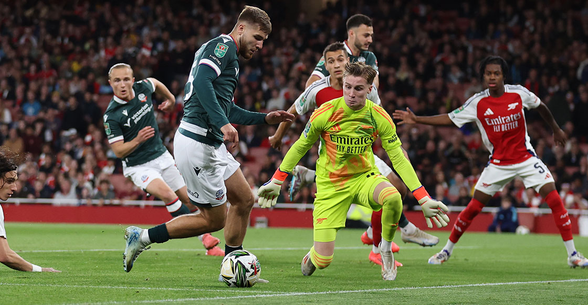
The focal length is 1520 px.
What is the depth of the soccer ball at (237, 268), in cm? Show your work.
Edge pixels: (220, 268), (261, 268)
Actual span ~ 32.3 cm
Apparent span = 261 - 220 = 41 px
Depth = focal length * actual span / apparent span = 1520 * 32.3 / 41 = 1197.5 cm
